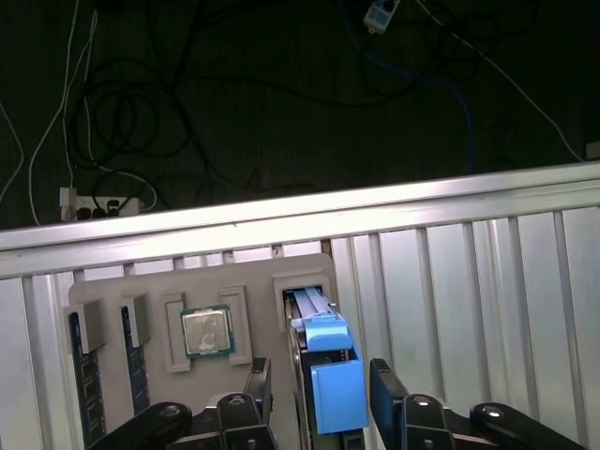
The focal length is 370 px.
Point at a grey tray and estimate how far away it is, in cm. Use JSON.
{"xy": [159, 295], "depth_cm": 28.6}
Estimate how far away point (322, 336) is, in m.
0.153
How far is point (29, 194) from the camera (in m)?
1.103
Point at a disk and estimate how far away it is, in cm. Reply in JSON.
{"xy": [335, 393], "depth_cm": 14.3}
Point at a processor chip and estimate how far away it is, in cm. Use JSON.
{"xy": [207, 332], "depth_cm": 27.8}
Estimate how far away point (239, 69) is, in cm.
110.9
